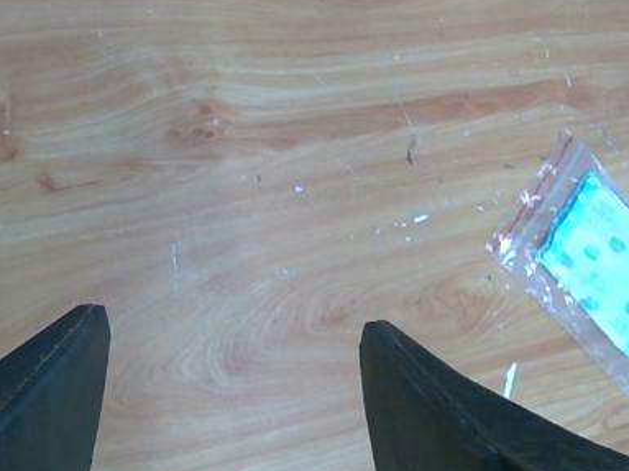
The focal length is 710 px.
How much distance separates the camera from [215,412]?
0.318m

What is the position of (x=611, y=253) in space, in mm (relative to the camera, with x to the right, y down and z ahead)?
(167, 10, 424)

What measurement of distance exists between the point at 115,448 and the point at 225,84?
17.0 centimetres

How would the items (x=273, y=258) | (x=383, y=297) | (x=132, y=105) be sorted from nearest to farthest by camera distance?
1. (x=132, y=105)
2. (x=273, y=258)
3. (x=383, y=297)

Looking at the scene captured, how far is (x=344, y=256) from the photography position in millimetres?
350

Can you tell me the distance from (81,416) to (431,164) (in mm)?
281

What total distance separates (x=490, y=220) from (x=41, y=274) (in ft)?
0.766

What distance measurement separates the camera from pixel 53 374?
0.102 metres

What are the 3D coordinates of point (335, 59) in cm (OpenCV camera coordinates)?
(0.9, -8.6, 35.2)

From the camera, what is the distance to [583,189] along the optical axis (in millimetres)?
418

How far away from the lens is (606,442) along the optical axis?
0.426 metres

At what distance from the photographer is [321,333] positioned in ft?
1.127

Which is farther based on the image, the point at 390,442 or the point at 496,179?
the point at 496,179

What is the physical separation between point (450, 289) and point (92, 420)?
0.271m

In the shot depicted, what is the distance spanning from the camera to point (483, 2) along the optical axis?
15.51 inches

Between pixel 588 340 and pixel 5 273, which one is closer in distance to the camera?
pixel 5 273

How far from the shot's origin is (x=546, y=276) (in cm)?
40.5

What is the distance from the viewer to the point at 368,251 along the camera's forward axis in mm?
357

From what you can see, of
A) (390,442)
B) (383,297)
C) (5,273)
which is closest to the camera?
(390,442)

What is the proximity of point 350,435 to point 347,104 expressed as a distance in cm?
16.2

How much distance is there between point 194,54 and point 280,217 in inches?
3.33

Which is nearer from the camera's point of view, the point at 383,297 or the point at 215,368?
the point at 215,368

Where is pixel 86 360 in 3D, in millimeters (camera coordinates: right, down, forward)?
(-42, 23, 125)
